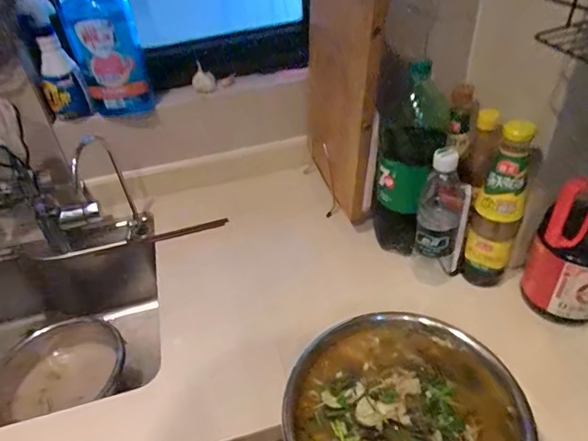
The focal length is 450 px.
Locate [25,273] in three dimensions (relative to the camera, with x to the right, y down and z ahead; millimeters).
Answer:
(-551, 109, 922)

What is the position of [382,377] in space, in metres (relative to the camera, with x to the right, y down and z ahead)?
(0.101, 0.180, 0.515)

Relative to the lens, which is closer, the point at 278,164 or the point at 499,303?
the point at 499,303

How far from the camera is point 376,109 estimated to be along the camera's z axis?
0.648 metres

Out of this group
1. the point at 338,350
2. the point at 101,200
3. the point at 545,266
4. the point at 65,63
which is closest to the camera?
the point at 338,350

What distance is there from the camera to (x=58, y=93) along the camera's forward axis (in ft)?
2.679

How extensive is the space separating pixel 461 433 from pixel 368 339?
0.462 ft

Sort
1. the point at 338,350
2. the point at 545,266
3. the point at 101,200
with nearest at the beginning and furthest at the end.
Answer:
the point at 338,350, the point at 545,266, the point at 101,200

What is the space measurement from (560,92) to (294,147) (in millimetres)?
522

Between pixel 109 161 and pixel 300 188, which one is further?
pixel 300 188

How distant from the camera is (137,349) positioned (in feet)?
3.170

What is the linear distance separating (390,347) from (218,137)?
63.5 centimetres

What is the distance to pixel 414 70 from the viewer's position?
0.578m

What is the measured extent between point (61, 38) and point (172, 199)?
1.190 feet

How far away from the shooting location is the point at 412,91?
0.606 meters

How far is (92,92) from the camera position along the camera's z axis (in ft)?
2.731

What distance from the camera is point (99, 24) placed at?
0.706 meters

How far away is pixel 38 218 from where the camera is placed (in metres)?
0.865

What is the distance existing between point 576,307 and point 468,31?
43.4 cm

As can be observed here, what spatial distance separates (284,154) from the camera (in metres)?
0.968

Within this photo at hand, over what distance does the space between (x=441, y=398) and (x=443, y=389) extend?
12 millimetres

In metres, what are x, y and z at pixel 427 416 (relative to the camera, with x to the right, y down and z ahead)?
(0.139, 0.204, 0.467)

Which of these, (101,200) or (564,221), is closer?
(564,221)
